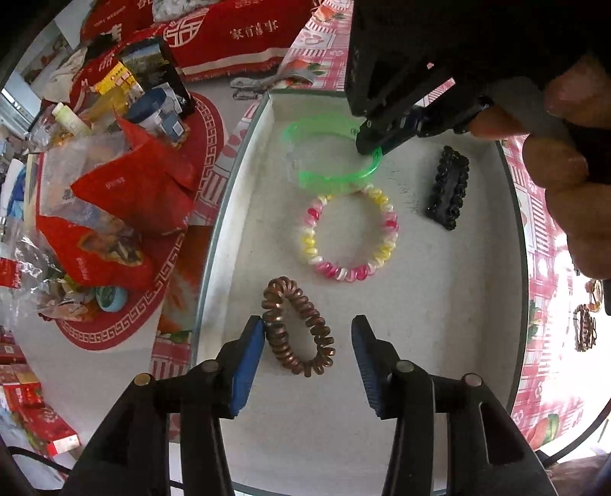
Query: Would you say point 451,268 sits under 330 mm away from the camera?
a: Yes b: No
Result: a
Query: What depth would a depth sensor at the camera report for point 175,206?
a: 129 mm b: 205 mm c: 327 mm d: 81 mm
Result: c
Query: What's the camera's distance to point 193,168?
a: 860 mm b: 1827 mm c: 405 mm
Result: c
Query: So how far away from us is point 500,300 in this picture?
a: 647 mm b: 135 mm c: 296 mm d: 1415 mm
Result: b
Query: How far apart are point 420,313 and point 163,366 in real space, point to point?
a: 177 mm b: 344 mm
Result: a
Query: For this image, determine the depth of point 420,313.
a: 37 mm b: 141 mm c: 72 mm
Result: b
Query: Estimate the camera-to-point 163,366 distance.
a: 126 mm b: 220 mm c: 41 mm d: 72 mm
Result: a
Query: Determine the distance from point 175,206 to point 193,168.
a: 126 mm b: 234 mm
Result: a
